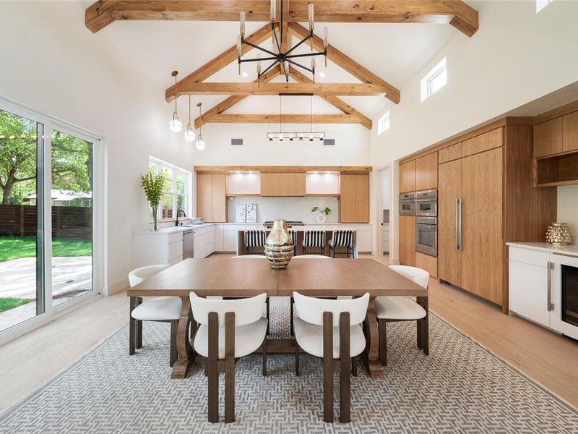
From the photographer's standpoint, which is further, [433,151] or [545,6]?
[433,151]

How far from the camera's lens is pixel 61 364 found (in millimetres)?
2014

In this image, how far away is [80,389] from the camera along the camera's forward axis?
1733 millimetres

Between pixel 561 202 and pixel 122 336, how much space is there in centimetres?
492

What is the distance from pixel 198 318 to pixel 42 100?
2.86 metres

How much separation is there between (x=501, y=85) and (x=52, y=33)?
15.9 feet

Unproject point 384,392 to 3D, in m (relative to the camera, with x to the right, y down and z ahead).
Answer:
(0.63, 1.17, 1.76)

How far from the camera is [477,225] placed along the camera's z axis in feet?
11.7

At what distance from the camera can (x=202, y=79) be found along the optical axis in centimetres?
518

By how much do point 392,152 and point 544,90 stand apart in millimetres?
3360

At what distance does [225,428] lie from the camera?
146cm

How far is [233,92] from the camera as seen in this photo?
5277 mm

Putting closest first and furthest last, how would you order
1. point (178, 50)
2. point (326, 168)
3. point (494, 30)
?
point (494, 30)
point (178, 50)
point (326, 168)

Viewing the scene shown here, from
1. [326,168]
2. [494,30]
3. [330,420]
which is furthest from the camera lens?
[326,168]

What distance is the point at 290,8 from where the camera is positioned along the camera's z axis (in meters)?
3.58

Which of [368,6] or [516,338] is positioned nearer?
[516,338]

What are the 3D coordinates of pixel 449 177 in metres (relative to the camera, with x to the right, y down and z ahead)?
(2.45, -0.60, 4.07)

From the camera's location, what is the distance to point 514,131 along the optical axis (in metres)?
3.09

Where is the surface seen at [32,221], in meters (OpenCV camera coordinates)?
(-2.60, 0.05, 2.57)

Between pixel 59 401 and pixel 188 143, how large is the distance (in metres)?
6.03

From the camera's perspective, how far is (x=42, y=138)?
105 inches

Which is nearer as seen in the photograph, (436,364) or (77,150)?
(436,364)

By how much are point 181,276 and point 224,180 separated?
5.53 metres
